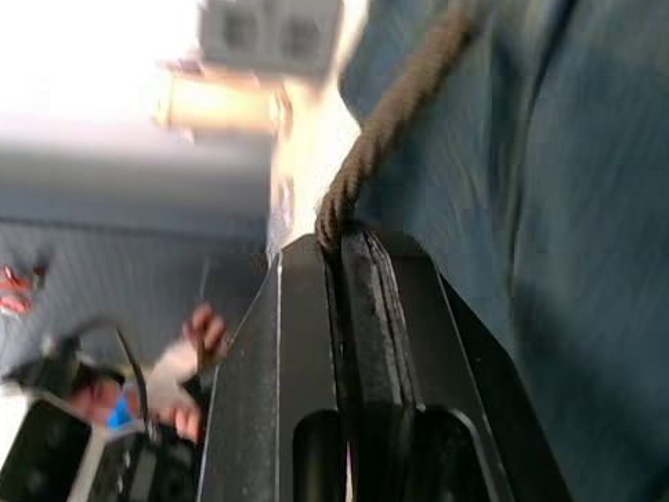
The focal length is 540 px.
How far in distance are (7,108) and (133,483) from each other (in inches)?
34.33

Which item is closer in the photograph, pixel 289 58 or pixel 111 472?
pixel 111 472

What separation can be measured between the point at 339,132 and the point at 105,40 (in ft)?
1.728

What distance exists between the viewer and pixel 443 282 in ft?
0.234

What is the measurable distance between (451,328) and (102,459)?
0.225m

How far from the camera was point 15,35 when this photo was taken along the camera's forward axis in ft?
2.593

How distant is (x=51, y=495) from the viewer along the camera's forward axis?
21.9 cm

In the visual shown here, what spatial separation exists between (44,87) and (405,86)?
936mm

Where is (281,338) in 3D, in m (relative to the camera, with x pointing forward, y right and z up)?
(0.063, -0.006, -0.010)

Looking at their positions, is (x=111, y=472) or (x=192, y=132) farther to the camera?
(x=192, y=132)

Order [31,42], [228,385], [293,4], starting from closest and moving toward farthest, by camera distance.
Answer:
[228,385] → [293,4] → [31,42]

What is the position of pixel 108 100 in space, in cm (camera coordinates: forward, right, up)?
(87.4, -37.8, 25.2)

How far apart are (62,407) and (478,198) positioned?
0.657ft

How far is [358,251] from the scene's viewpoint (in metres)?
0.077

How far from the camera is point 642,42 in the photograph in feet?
0.386

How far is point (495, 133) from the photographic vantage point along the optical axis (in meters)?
0.178

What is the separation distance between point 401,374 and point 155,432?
23.0 cm

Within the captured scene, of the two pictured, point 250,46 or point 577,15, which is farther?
point 250,46

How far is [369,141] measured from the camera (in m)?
0.086

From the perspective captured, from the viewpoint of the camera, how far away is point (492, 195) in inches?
7.05

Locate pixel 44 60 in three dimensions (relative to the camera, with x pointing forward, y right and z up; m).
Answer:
(0.821, -0.460, 0.302)

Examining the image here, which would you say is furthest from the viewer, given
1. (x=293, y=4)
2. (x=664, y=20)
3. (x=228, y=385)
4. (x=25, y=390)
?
(x=293, y=4)

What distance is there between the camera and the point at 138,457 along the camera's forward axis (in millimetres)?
245
